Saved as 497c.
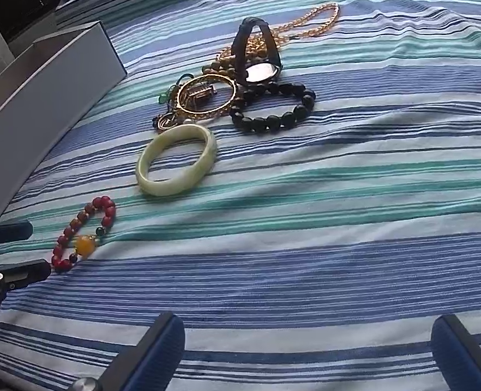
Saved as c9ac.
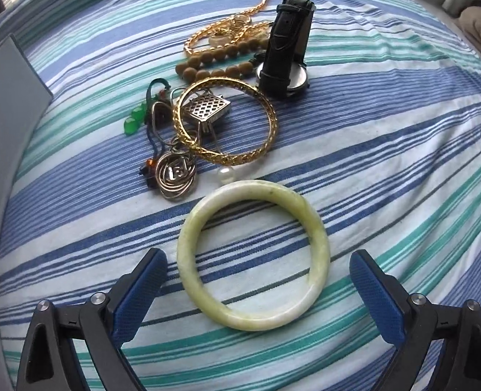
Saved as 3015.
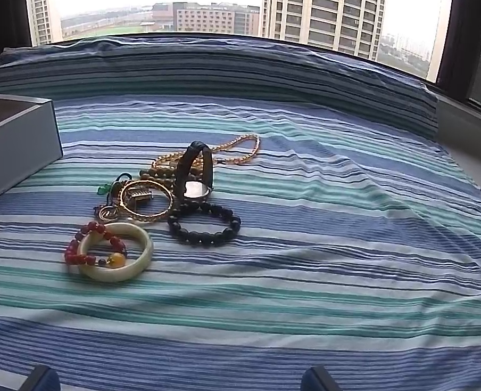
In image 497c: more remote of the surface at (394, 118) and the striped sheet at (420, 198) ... surface at (394, 118)
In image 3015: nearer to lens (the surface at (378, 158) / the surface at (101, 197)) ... surface at (101, 197)
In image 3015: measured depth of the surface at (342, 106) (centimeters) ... 76.3
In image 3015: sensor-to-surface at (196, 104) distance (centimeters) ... 67.9
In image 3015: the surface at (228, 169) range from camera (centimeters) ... 46.2
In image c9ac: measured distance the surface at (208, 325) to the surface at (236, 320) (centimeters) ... 1.8
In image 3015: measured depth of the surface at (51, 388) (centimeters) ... 8.2
